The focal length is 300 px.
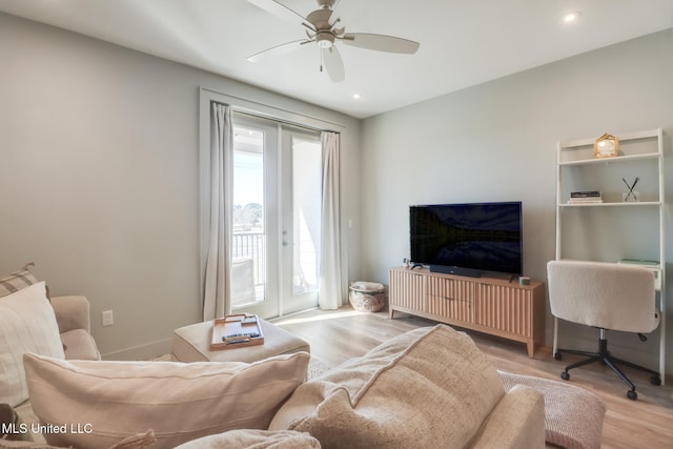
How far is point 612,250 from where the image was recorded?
2.59 metres

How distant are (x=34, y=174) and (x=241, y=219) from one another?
1.69 metres

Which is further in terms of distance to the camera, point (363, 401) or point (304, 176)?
point (304, 176)

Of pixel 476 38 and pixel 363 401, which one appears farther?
pixel 476 38

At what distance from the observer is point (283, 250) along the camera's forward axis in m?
3.79

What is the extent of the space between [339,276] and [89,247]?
8.93 ft

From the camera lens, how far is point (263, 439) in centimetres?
53

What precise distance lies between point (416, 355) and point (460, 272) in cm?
270

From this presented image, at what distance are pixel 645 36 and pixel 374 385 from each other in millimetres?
3505

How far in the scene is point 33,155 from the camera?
2.20 metres

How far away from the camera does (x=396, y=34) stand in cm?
239

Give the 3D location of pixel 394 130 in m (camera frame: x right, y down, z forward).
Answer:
(0.80, -1.27, 4.15)

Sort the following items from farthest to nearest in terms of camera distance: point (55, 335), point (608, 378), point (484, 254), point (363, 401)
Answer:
1. point (484, 254)
2. point (608, 378)
3. point (55, 335)
4. point (363, 401)

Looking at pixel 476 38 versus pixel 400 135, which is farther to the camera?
pixel 400 135

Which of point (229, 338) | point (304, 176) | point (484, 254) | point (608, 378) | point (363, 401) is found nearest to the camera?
point (363, 401)

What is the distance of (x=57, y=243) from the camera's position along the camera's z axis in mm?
2301

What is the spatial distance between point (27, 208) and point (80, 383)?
2.37 m

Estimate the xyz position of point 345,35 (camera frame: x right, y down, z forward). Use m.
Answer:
(0.06, -1.19, 1.91)

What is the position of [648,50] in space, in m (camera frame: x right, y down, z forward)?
(2.48, -1.38, 2.42)

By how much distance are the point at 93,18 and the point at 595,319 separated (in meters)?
4.19

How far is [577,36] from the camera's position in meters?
2.43

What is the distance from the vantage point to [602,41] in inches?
99.0

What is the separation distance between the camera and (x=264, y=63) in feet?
9.25
